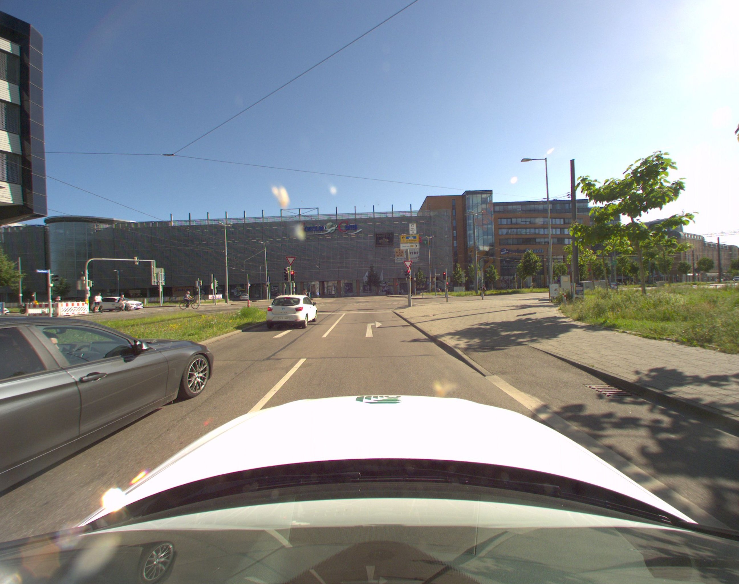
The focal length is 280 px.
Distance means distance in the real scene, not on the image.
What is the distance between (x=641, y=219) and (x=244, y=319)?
17.9 m

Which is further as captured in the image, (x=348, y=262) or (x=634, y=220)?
(x=348, y=262)

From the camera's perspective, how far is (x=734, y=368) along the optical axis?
4349 mm

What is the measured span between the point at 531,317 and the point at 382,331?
243 inches

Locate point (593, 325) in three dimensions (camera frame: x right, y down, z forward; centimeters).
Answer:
(675, 108, 855)

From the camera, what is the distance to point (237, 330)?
36.0ft

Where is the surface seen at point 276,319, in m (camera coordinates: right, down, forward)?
(-3.95, 1.15, 11.09)

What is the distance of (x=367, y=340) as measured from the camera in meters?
8.70

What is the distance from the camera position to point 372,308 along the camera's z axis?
24.1 metres

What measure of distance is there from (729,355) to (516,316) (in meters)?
7.08

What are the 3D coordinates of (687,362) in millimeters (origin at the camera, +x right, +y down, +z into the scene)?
(5408, 1230, 4778)

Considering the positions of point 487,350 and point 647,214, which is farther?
point 647,214

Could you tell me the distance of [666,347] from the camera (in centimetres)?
570

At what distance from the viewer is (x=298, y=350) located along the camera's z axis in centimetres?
760

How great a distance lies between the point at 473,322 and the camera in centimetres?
1106

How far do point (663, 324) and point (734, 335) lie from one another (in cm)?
252

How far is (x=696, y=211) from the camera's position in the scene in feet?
32.6

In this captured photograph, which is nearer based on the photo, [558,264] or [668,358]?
[668,358]

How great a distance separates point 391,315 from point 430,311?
2537 millimetres

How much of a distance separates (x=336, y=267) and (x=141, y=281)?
56495 mm

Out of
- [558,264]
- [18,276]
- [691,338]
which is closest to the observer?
[691,338]

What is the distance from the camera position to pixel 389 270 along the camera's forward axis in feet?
258

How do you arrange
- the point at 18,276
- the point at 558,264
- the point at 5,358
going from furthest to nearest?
the point at 558,264 > the point at 18,276 > the point at 5,358
